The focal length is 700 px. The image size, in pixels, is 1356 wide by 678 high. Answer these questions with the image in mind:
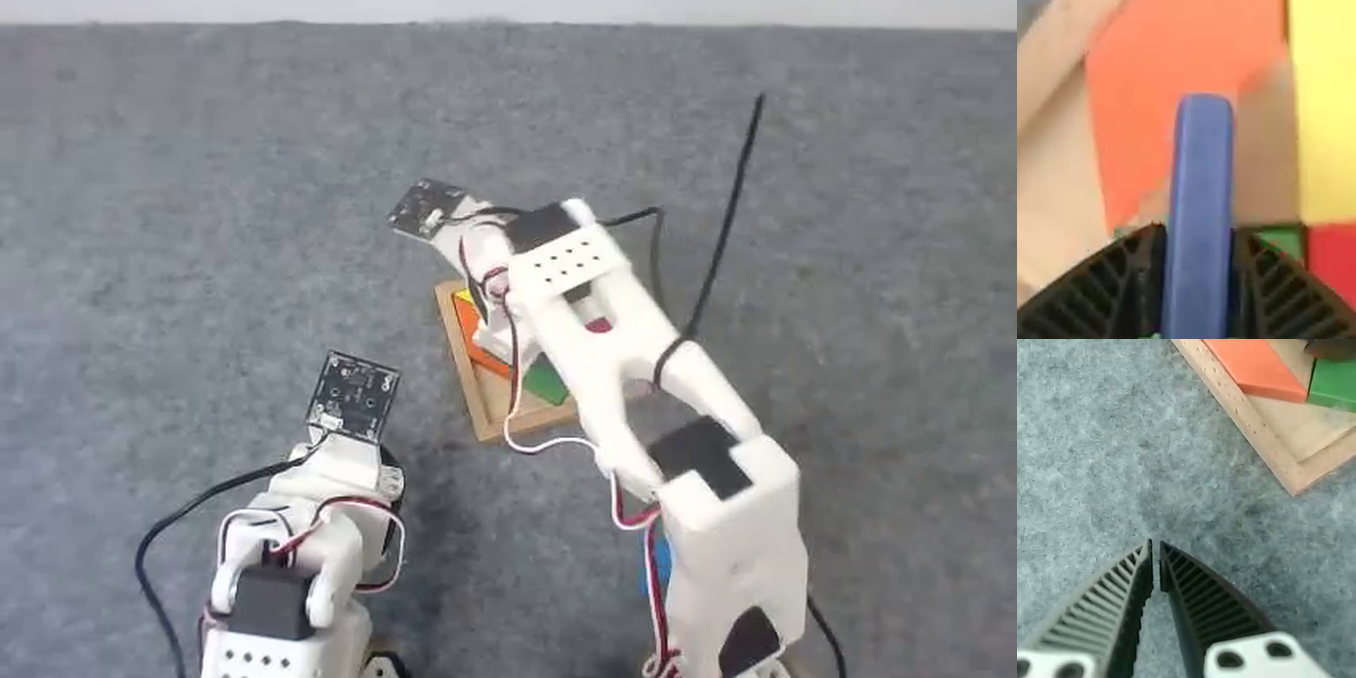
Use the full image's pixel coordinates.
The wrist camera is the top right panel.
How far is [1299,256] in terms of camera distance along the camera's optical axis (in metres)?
0.139

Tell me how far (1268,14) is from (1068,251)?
2.56 inches

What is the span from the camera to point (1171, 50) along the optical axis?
130mm

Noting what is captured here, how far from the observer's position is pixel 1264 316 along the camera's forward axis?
0.104 m

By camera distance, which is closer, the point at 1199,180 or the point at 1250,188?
the point at 1199,180

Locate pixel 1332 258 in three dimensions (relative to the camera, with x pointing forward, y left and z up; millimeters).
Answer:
(141, -29, -18)

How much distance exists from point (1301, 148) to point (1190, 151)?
1.05 inches

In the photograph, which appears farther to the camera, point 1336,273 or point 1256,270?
point 1336,273

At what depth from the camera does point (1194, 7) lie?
0.127 meters

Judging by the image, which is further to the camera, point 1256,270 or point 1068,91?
point 1068,91

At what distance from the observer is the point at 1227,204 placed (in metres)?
0.115

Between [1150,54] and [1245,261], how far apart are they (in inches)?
1.69

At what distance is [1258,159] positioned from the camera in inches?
5.21

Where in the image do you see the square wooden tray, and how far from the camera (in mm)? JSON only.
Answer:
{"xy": [1046, 63], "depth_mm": 132}

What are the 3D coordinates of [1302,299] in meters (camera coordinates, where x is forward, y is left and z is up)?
(0.107, -0.018, -0.020)

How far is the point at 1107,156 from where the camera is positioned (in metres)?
0.138

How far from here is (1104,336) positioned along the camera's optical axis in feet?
0.325

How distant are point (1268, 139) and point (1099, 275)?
0.137 feet
